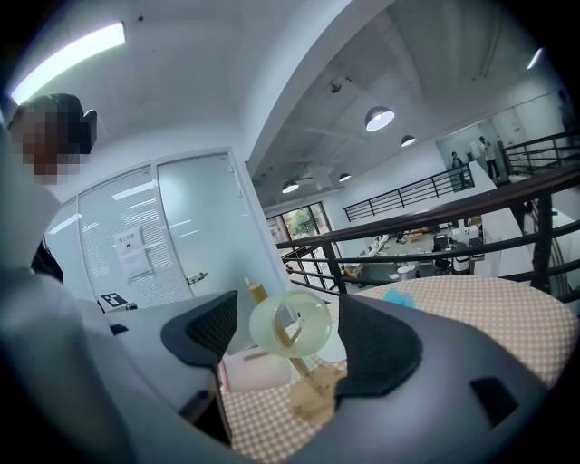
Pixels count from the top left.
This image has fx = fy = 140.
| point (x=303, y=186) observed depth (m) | 5.57 |
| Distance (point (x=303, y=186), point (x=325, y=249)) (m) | 4.85 |
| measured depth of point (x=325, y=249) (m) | 1.13 |
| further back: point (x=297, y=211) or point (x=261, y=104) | point (x=297, y=211) |
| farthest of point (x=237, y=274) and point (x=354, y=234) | point (x=237, y=274) |
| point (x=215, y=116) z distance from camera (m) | 1.52 |
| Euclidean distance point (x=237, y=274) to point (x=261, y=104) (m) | 1.80 |
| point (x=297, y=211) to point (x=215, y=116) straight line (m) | 5.33 |
